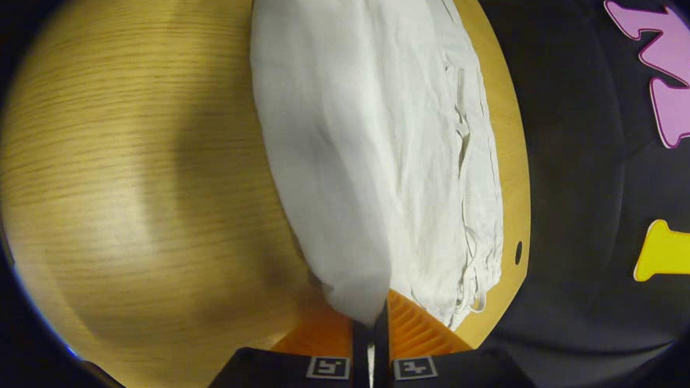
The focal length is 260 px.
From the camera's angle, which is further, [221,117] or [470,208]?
[470,208]

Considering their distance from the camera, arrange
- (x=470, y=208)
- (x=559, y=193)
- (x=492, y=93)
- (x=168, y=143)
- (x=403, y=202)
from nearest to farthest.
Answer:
(x=168, y=143), (x=403, y=202), (x=470, y=208), (x=492, y=93), (x=559, y=193)

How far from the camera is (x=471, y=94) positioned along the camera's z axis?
244 mm

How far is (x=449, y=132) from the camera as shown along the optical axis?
0.194 m

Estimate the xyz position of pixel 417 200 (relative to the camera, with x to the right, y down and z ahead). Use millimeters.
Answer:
(50, 5, 168)

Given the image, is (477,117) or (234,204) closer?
(234,204)

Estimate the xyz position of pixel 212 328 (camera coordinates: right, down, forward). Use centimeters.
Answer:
(-6.3, 7.1, 8.9)

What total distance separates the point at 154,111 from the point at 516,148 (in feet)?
1.657

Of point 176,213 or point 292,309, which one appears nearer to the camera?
point 176,213

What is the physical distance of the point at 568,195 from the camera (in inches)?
15.05

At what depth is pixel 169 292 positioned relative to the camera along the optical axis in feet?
0.261

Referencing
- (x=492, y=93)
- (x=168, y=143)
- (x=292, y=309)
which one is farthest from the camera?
(x=492, y=93)

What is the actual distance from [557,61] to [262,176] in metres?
0.597

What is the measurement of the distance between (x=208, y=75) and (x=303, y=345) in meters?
0.135

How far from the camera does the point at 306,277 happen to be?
0.405 ft

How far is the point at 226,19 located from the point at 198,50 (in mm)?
28

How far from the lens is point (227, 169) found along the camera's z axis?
0.328 feet

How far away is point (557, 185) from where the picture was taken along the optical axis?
1.328 ft

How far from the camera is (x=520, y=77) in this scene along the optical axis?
411mm

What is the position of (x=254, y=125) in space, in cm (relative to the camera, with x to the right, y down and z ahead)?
(-4.3, -3.6, 10.7)

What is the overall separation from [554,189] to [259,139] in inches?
23.12

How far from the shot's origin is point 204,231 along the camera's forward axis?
0.093m

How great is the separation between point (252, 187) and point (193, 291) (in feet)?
0.199
